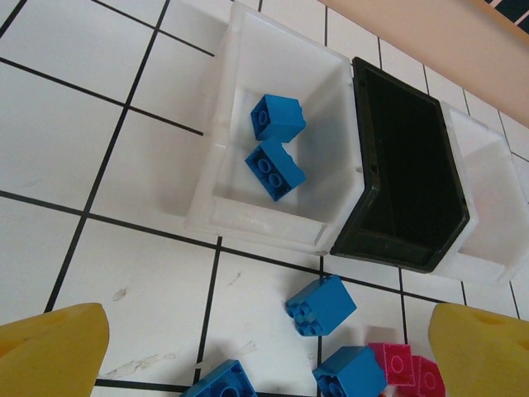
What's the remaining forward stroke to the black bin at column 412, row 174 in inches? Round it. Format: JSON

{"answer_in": 10}

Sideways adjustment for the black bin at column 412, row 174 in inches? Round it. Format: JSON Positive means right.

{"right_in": 6}

